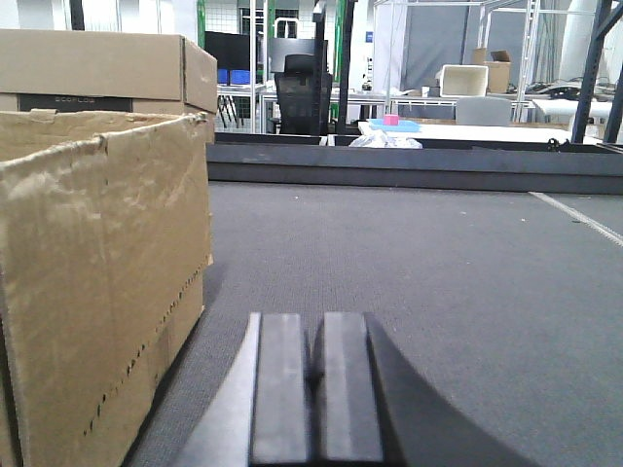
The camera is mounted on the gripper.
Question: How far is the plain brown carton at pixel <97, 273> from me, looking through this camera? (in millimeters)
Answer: 230 mm or so.

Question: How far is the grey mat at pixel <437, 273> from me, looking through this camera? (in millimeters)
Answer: 588 mm or so.

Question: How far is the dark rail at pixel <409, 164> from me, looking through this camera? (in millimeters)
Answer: 1036 mm or so.

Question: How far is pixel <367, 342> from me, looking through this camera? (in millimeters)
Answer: 98 mm or so.

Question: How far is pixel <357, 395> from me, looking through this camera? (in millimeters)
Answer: 84 mm or so.

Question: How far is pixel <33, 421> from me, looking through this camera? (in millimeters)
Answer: 179 mm or so.

